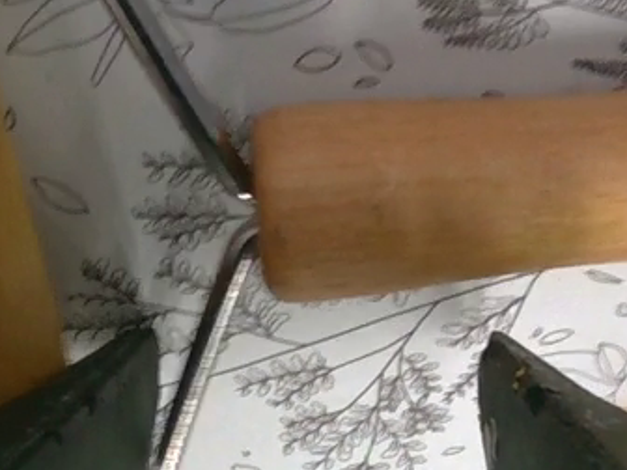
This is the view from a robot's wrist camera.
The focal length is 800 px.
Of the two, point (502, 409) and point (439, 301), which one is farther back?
Point (439, 301) sits farther back.
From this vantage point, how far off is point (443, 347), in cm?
Its depth is about 16 cm.
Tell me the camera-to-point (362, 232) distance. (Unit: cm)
Its depth is about 12 cm.
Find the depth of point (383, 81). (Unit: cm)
It's about 12 cm away.
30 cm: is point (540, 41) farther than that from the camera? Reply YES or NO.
NO
